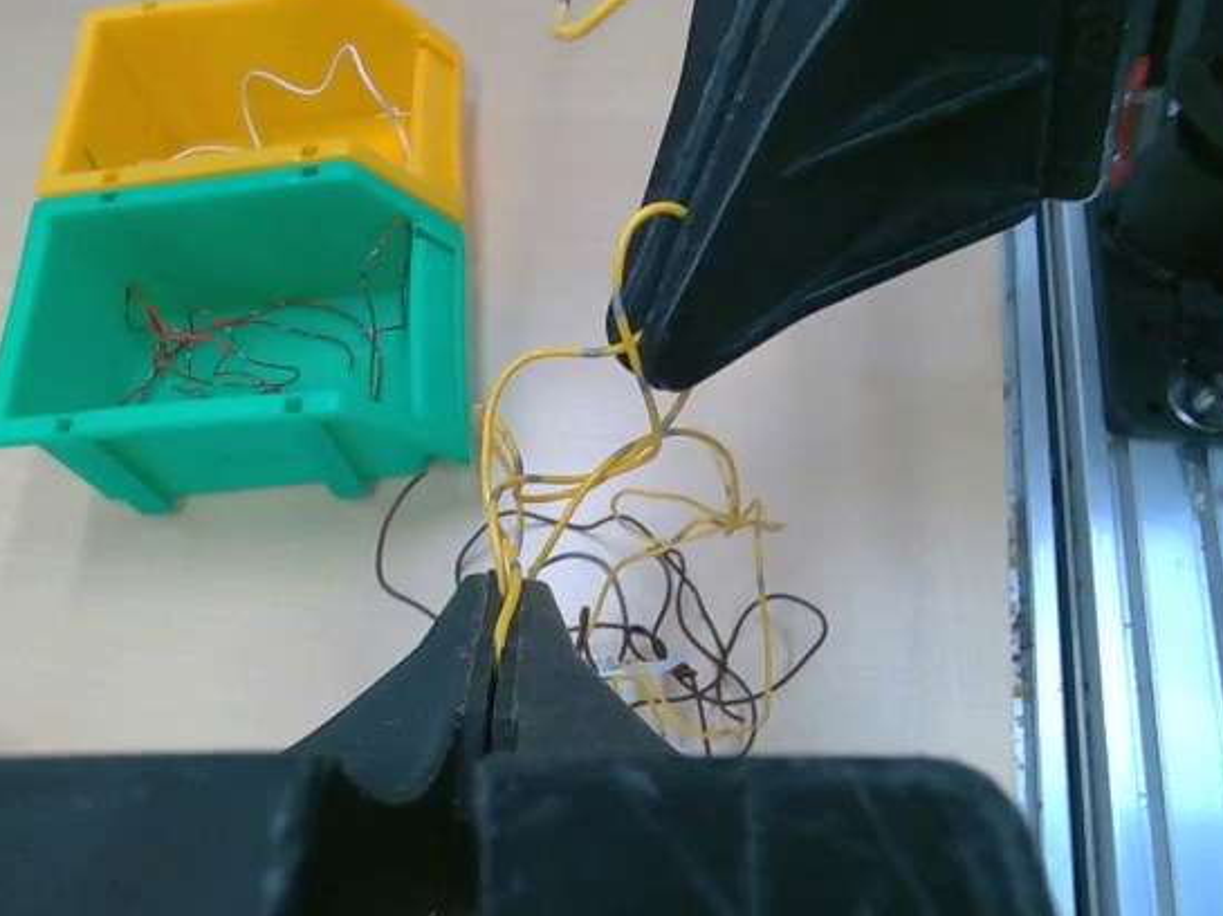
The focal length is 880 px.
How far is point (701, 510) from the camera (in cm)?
37.0
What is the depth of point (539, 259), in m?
0.432
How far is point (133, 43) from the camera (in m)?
0.425
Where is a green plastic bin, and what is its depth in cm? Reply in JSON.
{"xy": [209, 250], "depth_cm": 39.6}
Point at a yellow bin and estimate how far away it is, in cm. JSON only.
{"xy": [315, 70], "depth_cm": 44.4}
